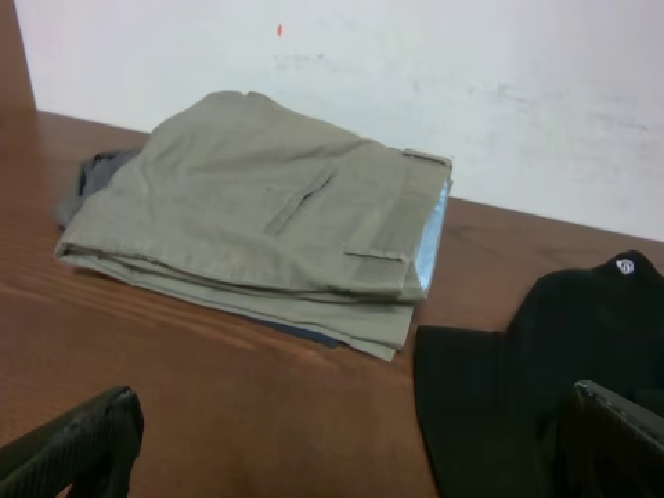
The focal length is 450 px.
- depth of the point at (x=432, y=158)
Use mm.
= 457
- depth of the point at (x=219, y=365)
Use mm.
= 310
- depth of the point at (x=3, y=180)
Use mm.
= 484
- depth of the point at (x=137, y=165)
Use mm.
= 401
